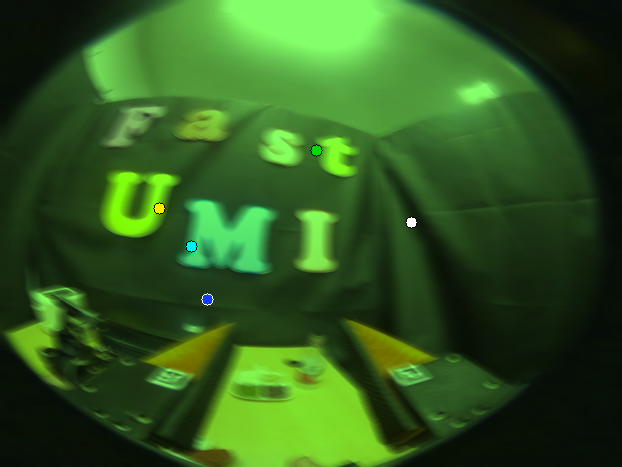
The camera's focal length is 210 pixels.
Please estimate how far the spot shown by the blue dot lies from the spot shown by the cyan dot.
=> about 23.2 centimeters
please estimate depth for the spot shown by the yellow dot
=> about 64.2 centimeters
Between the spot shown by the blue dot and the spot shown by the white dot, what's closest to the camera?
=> the spot shown by the blue dot
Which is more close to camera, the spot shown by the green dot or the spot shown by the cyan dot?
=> the spot shown by the cyan dot
